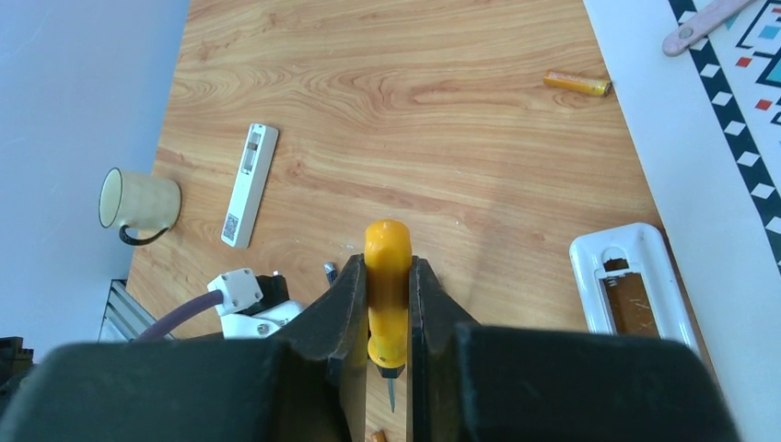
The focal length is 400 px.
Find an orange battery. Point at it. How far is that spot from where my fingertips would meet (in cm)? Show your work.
Where the fingertips would meet: pixel (370, 266), depth: about 14.9 cm
Orange battery: pixel (595, 87), depth: about 25.0 cm
Ahead = object depth - fingertip depth = 25.0 - 14.9 = 10.1 cm
Right of the fingertips: about 13.9 cm
Down from the fingertips: about -10.2 cm
Total distance = sqrt(ahead^2 + right^2 + down^2) = sqrt(10.1^2 + 13.9^2 + (-10.2)^2) = 20.0 cm
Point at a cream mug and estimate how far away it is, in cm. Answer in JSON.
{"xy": [139, 204], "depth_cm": 56.1}
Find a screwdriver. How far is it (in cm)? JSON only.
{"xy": [389, 248], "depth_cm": 12.4}
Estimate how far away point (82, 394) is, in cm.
3.2
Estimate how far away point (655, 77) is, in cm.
23.5
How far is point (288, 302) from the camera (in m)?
0.207
